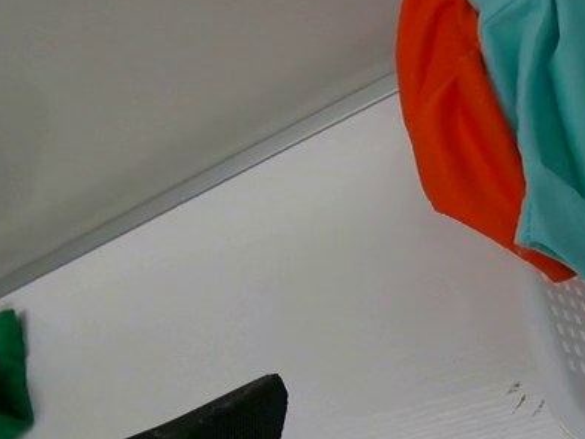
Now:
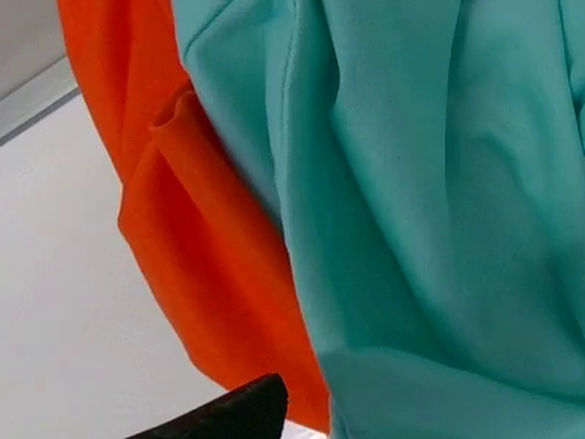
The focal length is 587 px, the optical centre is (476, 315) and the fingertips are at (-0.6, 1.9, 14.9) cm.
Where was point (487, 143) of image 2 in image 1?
out of view
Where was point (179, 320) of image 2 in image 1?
[434, 184]
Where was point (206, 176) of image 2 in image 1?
[479, 88]
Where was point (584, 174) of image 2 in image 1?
out of view
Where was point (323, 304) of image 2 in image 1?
[532, 141]
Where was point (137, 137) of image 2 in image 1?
[435, 83]
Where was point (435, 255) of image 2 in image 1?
out of view
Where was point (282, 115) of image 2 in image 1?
[529, 51]
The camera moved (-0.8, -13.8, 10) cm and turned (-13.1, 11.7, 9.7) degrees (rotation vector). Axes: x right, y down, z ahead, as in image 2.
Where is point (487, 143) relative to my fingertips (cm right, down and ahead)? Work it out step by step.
Match in image 1: out of view, so can't triangulate
Estimated depth ≈ 18.9 cm
Right of the camera = (x - centre x) · depth / focal length = (487 - 476) · 18.9 / 587 = 0.4 cm
Down from the camera = (y - centre y) · depth / focal length = (143 - 315) · 18.9 / 587 = -5.5 cm
From the fingertips = (right, down, depth) - fingertips = (0.4, -5.5, 18.9) - (-0.6, 1.9, 14.9) = (1.0, -7.4, 4.0) cm
Is that point where the fingertips would close? no
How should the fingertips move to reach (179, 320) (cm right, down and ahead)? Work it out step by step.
Match in image 1: (434, 184)
Lens distortion: small
Corrected for the turn = (434, 184) rotated by (13.1, -11.7, -9.7) degrees = (264, 45)
Parallax in y = 45 - 320 = -275 px
Pixels from centre = 45 - 315 = -270 px
Depth = (focal length · move down - pixels from centre · move ahead) / parallax = (587 · (-13.8) - (-270) · 10) / (-275) = (-8100.6 - (-2700)) / (-275) = -5400.6 / (-275) = 19.6 cm
Right of the camera = (x - centre x) · depth / focal length = (179 - 476) · 19.6 / 587 = -9.9 cm
Down from the camera = (y - centre y) · depth / focal length = (320 - 315) · 19.6 / 587 = 0.2 cm
From the fingertips = (right, down, depth) - fingertips = (-9.9, 0.2, 19.6) - (-0.6, 1.9, 14.9) = (-9.3, -1.7, 4.7) cm
Is that point where the fingertips would close? no
